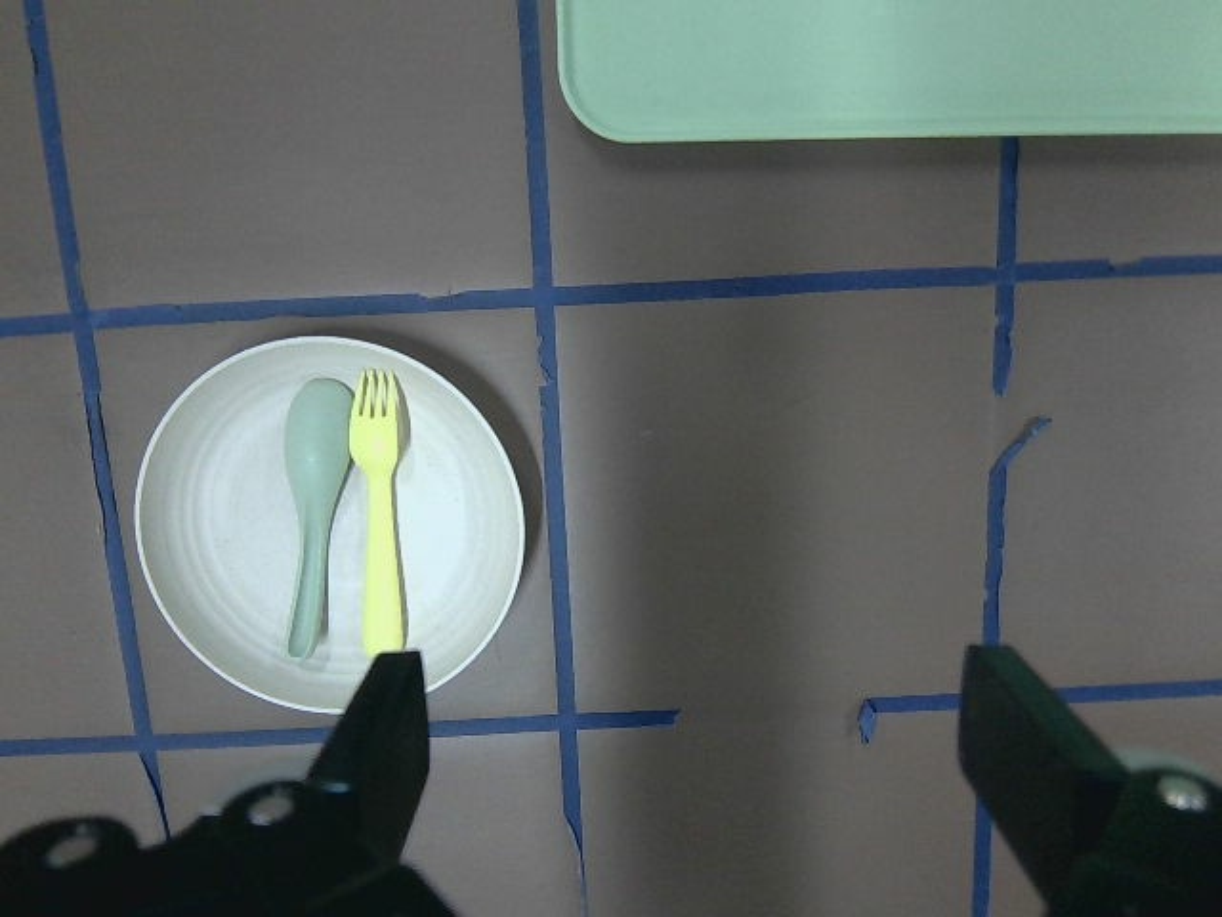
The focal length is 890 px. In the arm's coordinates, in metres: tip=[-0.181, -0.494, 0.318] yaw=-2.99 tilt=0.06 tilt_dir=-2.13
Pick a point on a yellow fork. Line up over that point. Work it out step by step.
Yellow fork: pixel (375, 434)
Where the gripper would land: (639, 430)
Offset right in the image ≈ -0.137 m
Offset up in the image ≈ 0.003 m
Image right, in the arm's axes = (cos(yaw), sin(yaw)) = (cos(-2.99), sin(-2.99)) = (-0.989, -0.151)
Image up, in the arm's axes = (-sin(yaw), cos(yaw)) = (0.151, -0.989)
Move = offset right × image right + offset up × image up = -0.137 × (-0.989, -0.151) + 0.003 × (0.151, -0.989) = (0.136, 0.018) m
Goal = tip + move = (-0.181, -0.494) + (0.136, 0.018) = (-0.045, -0.476) m
Length of the move = √(0.136² + 0.018²) = 0.137 m
Lined up to begin with (within 0.02 m)? 0.137 ≥ 0.02, so no
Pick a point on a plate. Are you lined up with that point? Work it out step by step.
Plate: pixel (214, 501)
Where the gripper would land: (639, 430)
Offset right in the image ≈ -0.229 m
Offset up in the image ≈ -0.033 m
Image right, in the arm's axes = (cos(yaw), sin(yaw)) = (cos(-2.99), sin(-2.99)) = (-0.989, -0.151)
Image up, in the arm's axes = (-sin(yaw), cos(yaw)) = (0.151, -0.989)
Move = offset right × image right + offset up × image up = -0.229 × (-0.989, -0.151) + (-0.033) × (0.151, -0.989) = (0.221, 0.067) m
Goal = tip + move = (-0.181, -0.494) + (0.221, 0.067) = (0.040, -0.427) m
Length of the move = √(0.221² + 0.067²) = 0.231 m
Lined up (within 0.02 m)? 0.231 ≥ 0.02, so no
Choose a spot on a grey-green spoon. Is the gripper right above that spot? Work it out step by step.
Grey-green spoon: pixel (316, 430)
Where the gripper would land: (639, 430)
Offset right in the image ≈ -0.168 m
Offset up in the image ≈ 0.005 m
Image right, in the arm's axes = (cos(yaw), sin(yaw)) = (cos(-2.99), sin(-2.99)) = (-0.989, -0.151)
Image up, in the arm's axes = (-sin(yaw), cos(yaw)) = (0.151, -0.989)
Move = offset right × image right + offset up × image up = -0.168 × (-0.989, -0.151) + 0.005 × (0.151, -0.989) = (0.167, 0.020) m
Goal = tip + move = (-0.181, -0.494) + (0.167, 0.020) = (-0.014, -0.474) m
Length of the move = √(0.167² + 0.020²) = 0.168 m
Lined up (within 0.02 m)? 0.168 ≥ 0.02, so no
